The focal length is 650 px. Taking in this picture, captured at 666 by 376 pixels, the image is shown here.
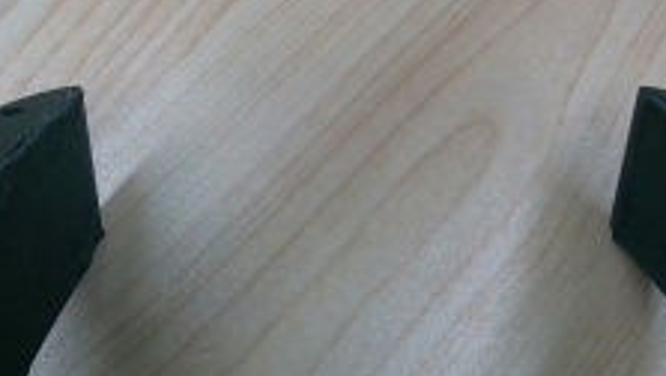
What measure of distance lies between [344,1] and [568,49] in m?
0.041

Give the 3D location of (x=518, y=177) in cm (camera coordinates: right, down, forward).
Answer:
(3.0, -0.2, 10.7)

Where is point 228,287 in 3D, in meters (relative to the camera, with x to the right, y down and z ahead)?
(-0.016, 0.015, 0.099)

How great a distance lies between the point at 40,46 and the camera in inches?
4.38

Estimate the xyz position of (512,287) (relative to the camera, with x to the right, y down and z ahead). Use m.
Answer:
(0.027, 0.015, 0.101)

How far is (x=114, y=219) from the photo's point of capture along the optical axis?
0.335 feet

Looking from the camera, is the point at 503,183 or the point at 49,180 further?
the point at 503,183

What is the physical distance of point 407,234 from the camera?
0.103 m

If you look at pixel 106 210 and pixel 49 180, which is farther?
pixel 106 210

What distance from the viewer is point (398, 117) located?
0.109 m

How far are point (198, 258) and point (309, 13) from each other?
4.8 cm

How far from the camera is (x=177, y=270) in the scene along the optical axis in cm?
10.0

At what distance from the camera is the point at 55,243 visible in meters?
0.068

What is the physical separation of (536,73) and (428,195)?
1.20 inches

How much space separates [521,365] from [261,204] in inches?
1.81

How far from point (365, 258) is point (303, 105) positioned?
2.8cm

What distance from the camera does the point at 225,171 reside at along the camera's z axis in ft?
0.346

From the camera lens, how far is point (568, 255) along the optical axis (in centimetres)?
10.3

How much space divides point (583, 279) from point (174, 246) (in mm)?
64

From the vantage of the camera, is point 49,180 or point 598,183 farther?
point 598,183

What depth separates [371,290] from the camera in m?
0.100
